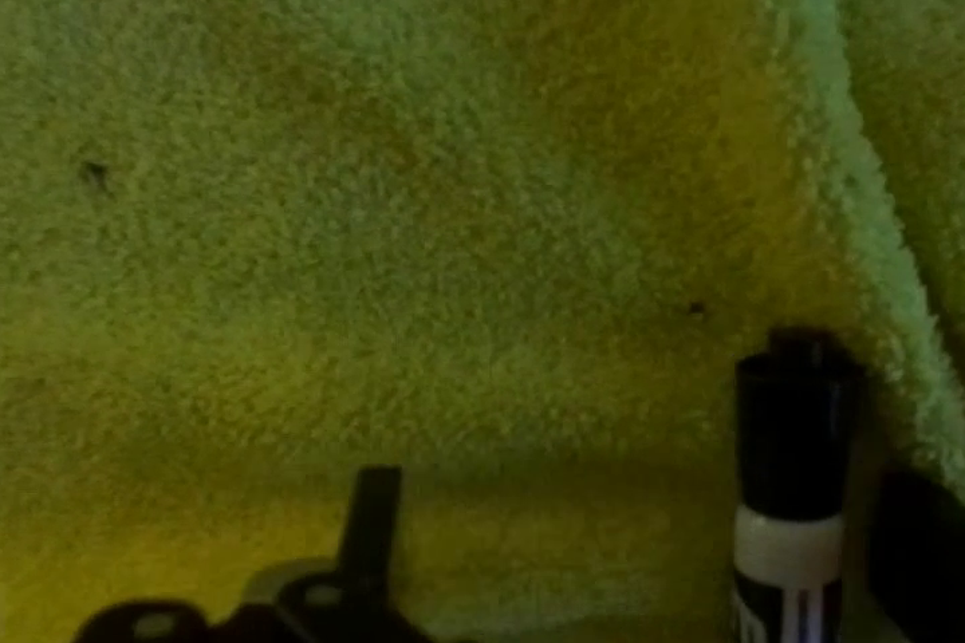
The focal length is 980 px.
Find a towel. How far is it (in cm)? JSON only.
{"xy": [237, 190], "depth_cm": 17.6}
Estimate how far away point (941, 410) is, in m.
0.156
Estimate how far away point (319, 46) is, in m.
0.165
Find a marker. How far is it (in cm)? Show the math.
Position in the image: (798, 382)
Edges: (735, 526), (842, 529)
Span in pixels = sqrt((842 - 735)^2 + (529 - 526)^2) = 107 px
Actual span ≈ 1.6 cm
Depth = focal length * actual span / span in pixels = 980 * 1.6 / 107 = 14.7 cm
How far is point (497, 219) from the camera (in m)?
0.169
